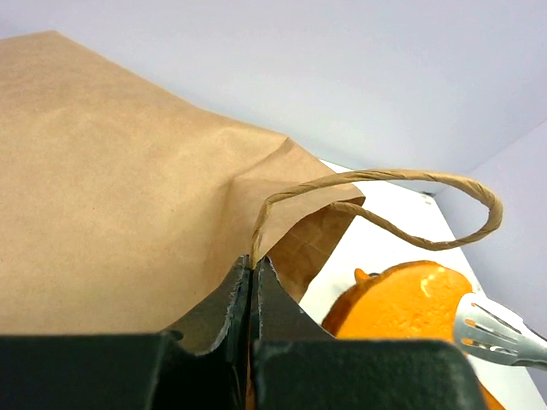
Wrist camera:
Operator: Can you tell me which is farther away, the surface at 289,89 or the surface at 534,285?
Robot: the surface at 534,285
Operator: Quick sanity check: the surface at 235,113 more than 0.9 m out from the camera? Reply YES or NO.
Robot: NO
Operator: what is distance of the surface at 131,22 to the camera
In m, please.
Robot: 0.446 m
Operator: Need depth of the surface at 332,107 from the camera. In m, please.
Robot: 0.634 m
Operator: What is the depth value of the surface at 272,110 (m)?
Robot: 0.611 m
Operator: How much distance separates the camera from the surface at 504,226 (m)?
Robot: 0.816 m
